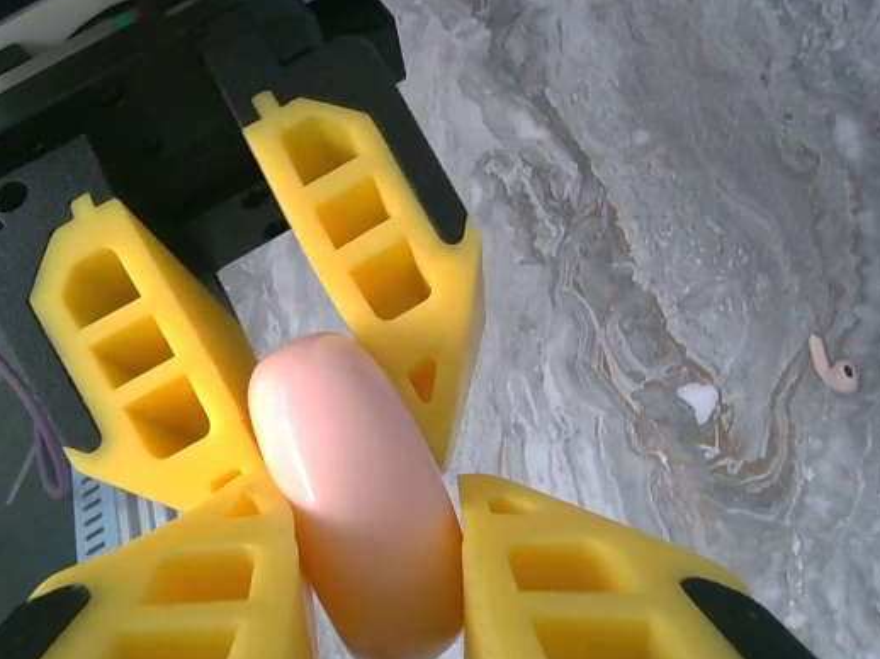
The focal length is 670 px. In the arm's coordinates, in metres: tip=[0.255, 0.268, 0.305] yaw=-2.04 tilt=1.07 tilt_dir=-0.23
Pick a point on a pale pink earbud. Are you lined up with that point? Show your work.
Pale pink earbud: pixel (840, 376)
Going straight down, the gripper lands at: (383, 508)
Error right in the picture ≈ 0.124 m
Error up in the picture ≈ 0.101 m
Picture right, in the arm's axes = (cos(yaw), sin(yaw)) = (cos(-2.04), sin(-2.04)) = (-0.452, -0.892)
Picture up, in the arm's axes = (-sin(yaw), cos(yaw)) = (0.892, -0.452)
Move = error right × picture right + error up × picture up = 0.124 × (-0.452, -0.892) + 0.101 × (0.892, -0.452) = (0.034, -0.156) m
Target = tip + move = (0.255, 0.268) + (0.034, -0.156) = (0.289, 0.112) m
Distance to move = √(0.034² + (-0.156)²) = 0.160 m
Lined up (within 0.02 m)? 0.160 ≥ 0.02, so no
